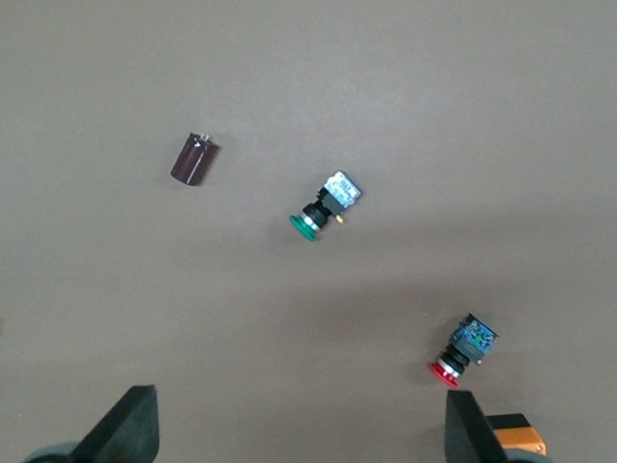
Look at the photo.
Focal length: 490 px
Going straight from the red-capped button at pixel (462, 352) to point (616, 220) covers 22.4 cm.
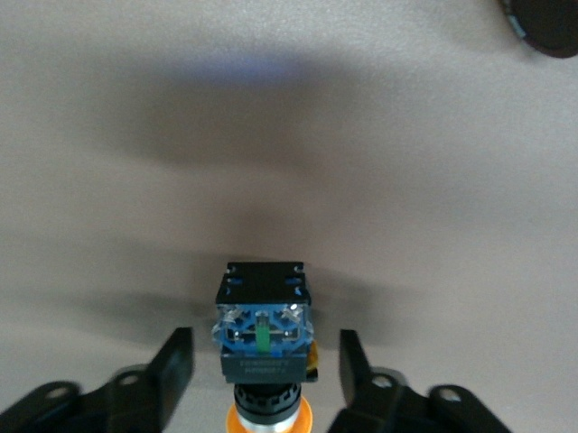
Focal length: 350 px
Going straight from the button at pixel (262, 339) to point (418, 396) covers 5.6 cm.
